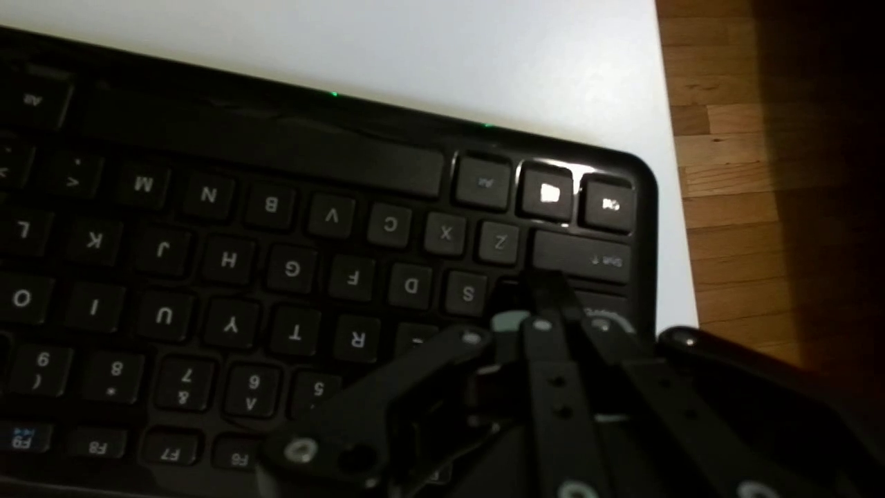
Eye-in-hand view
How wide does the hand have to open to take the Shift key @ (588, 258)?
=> 0.014 m
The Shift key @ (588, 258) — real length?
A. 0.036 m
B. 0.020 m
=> A
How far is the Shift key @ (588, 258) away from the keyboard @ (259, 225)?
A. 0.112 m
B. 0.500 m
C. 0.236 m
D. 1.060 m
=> A
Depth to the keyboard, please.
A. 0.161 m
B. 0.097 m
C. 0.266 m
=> A
